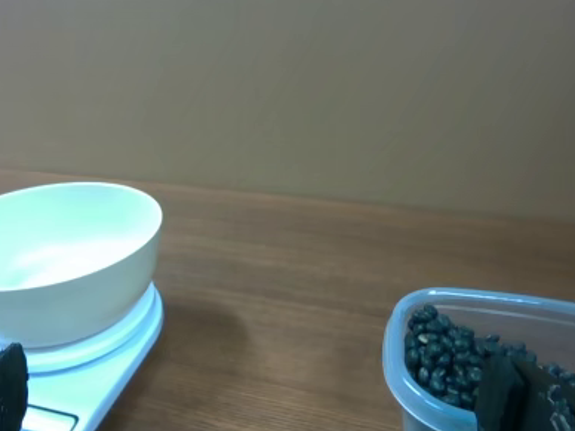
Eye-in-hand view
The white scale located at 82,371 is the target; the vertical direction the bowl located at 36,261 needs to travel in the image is down.
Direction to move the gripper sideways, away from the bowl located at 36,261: right.
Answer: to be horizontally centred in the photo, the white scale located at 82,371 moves right.
